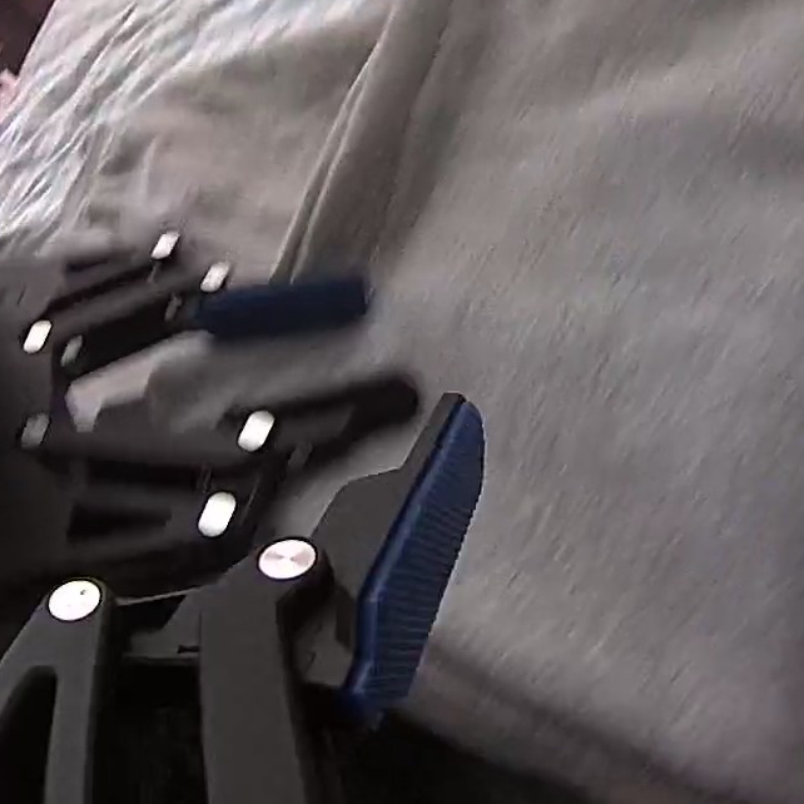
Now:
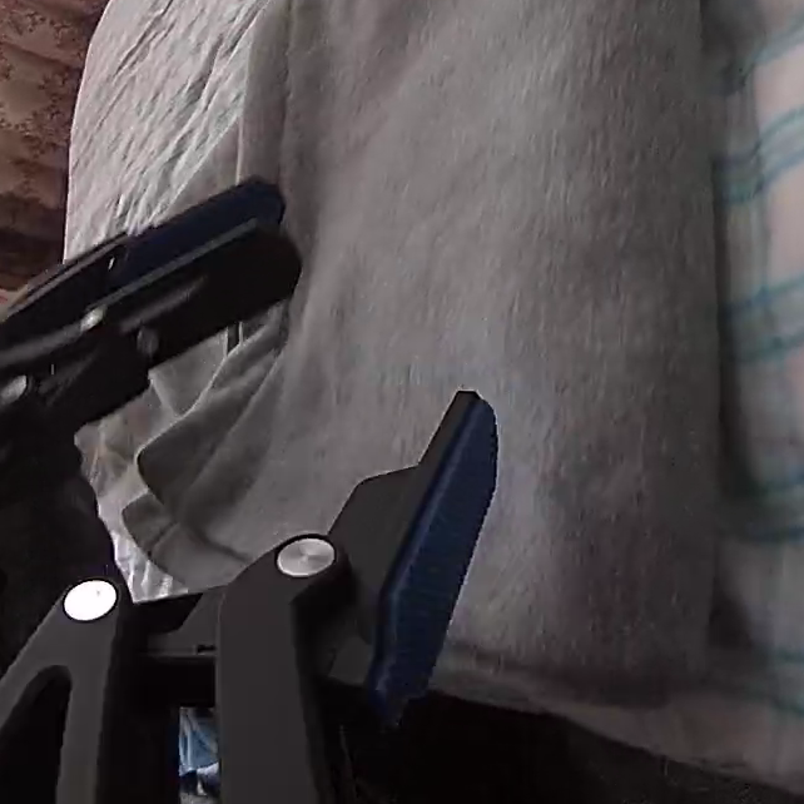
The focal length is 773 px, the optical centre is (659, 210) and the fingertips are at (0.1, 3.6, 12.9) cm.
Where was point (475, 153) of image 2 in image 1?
[698, 245]
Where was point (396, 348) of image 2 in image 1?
[540, 405]
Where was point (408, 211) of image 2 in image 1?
[582, 254]
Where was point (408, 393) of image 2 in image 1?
[549, 463]
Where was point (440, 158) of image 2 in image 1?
[638, 218]
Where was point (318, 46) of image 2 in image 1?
[492, 14]
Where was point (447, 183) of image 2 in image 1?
[650, 254]
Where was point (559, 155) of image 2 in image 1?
out of view
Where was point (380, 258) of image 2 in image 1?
[530, 286]
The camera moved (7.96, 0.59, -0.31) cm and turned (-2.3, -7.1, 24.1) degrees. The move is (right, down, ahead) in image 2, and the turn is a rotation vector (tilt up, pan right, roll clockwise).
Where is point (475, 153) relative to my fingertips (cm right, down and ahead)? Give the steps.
Match in image 1: (698, 245)
Lens distortion: small
With the camera's turn undone = (698, 245) rotated by (2.3, 7.1, -24.1) degrees = (797, 176)
Disparity in x = 797 - 475 = 322 px
Pixels from centre = 797 - 659 = 138 px
Depth = (focal length × move right - pixels from centre × move ahead) / disparity = (773 × 7.96 - 138 × (-0.31)) / 322 = (6153.08 - (-42.78)) / 322 = 6195.86 / 322 = 19.2 cm
Right of the camera = (x - centre x) × depth / focal length = (475 - 659) × 19.2 / 773 = -4.6 cm
Down from the camera = (y - centre y) × depth / focal length = (153 - 210) × 19.2 / 773 = -1.4 cm
Offset = (right, down, depth) - fingertips = (-4.6, -1.4, 19.2) - (0.1, 3.6, 12.9) = (-4.7, -5.0, 6.3) cm
Would the fingertips close on that exact spot? no
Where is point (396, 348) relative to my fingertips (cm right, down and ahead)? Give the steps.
Match in image 1: (540, 405)
Lens distortion: small
With the camera's turn undone = (540, 405) rotated by (2.3, 7.1, -24.1) degrees = (717, 384)
Disparity in x = 717 - 396 = 321 px
Pixels from centre = 717 - 659 = 58 px
Depth = (focal length × move right - pixels from centre × move ahead) / disparity = (773 × 7.96 - 58 × (-0.31)) / 321 = (6153.08 - (-17.98)) / 321 = 6171.06 / 321 = 19.2 cm
Right of the camera ≈ -6.9 cm
Down from the camera ≈ 3.6 cm
Offset = (right, down, depth) - fingertips = (-6.9, 3.6, 19.2) - (0.1, 3.6, 12.9) = (-7.0, 0.0, 6.3) cm
Would the fingertips close on that exact spot? no
